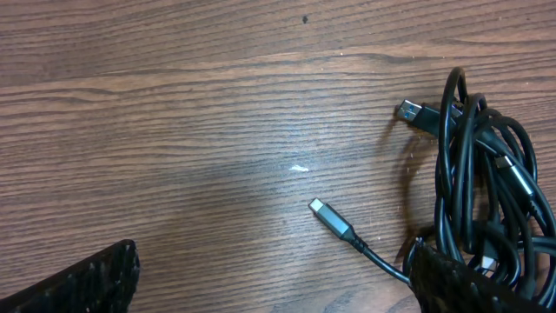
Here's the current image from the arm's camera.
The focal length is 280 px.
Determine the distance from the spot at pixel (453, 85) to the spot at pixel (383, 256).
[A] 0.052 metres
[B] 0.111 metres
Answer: [B]
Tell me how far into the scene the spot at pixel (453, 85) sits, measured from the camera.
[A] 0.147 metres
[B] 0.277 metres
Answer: [A]
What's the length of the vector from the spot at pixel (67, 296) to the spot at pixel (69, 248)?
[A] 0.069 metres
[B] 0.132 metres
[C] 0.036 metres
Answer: [B]
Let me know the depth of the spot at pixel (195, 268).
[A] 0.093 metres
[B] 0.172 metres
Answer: [B]
